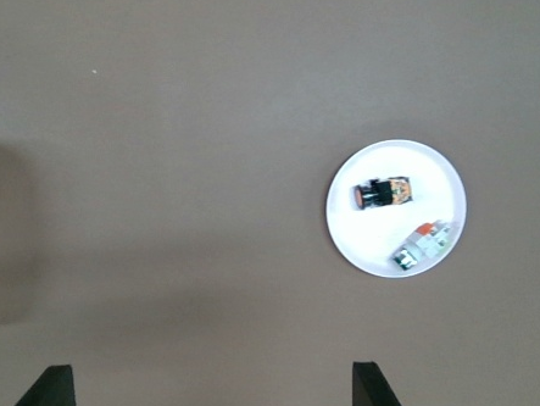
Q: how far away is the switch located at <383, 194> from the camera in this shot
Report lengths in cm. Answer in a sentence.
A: The switch located at <383, 194> sits 62.4 cm from the camera.
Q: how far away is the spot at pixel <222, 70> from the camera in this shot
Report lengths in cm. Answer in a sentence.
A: The spot at pixel <222, 70> sits 63.0 cm from the camera.
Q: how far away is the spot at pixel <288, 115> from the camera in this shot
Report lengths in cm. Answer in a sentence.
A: The spot at pixel <288, 115> sits 63.9 cm from the camera.
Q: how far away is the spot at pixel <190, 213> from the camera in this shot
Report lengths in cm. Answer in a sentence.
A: The spot at pixel <190, 213> sits 64.5 cm from the camera.
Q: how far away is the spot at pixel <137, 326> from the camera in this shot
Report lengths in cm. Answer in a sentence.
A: The spot at pixel <137, 326> sits 65.5 cm from the camera.
